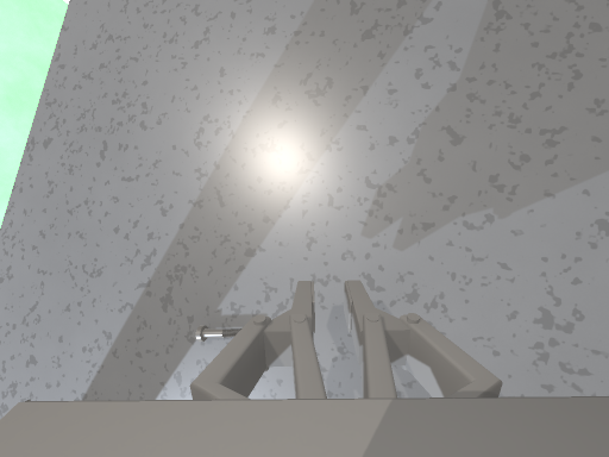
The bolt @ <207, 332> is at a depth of 0.174m.
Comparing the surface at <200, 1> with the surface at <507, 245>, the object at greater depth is the surface at <200, 1>.
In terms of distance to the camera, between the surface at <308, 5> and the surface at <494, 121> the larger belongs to the surface at <308, 5>.
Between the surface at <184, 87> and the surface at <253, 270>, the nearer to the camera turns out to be the surface at <253, 270>.
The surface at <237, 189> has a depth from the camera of 0.187m.
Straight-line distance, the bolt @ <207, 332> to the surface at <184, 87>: 0.175m.
